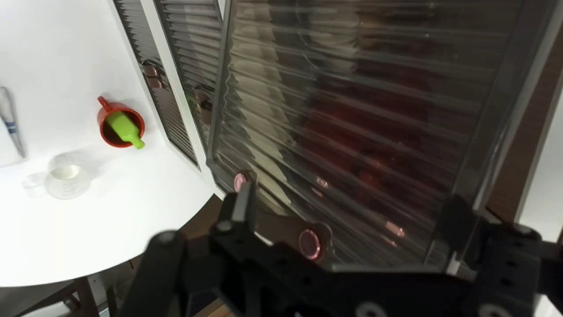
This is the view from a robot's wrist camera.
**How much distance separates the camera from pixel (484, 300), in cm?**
Roughly 8 centimeters.

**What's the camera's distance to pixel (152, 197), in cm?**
92 centimeters or so.

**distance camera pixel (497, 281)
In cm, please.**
It's about 8 centimeters away.

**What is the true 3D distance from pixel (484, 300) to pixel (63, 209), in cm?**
My estimate is 93 centimeters.

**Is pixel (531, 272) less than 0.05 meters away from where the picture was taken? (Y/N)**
N

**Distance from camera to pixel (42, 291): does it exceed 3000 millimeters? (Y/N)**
N

